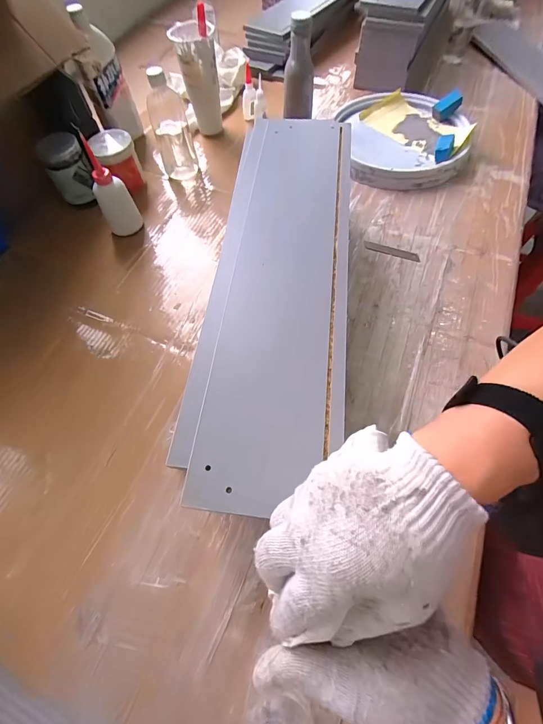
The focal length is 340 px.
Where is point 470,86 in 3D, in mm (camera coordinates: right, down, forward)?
(550, -763, 940)

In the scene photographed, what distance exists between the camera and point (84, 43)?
0.645 metres

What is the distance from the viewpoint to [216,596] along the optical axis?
1.223 ft

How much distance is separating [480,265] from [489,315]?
0.358 feet

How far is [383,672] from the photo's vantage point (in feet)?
0.653

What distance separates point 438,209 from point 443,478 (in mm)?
634

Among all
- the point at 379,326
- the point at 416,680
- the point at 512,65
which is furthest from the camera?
the point at 512,65

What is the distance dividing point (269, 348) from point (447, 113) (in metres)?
0.662

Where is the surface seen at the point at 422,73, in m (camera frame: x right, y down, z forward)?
(0.464, -0.888, 1.045)

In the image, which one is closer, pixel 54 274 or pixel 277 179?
pixel 277 179

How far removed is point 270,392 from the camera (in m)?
0.820

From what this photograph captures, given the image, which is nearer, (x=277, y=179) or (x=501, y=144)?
(x=277, y=179)

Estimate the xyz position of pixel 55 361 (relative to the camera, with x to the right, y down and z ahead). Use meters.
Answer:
(-0.512, -0.001, 0.807)

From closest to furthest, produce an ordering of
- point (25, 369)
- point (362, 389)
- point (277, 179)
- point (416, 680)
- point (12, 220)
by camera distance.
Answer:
point (416, 680), point (362, 389), point (277, 179), point (12, 220), point (25, 369)

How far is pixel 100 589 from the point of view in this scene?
1.237ft

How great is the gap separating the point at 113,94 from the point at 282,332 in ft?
2.087

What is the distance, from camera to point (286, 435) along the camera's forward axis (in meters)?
0.819

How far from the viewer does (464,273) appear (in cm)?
57.3

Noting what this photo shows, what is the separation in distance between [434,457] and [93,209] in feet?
2.578

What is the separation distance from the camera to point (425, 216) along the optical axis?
2.119 ft

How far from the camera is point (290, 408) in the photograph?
32.25 inches

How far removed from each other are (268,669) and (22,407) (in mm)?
809
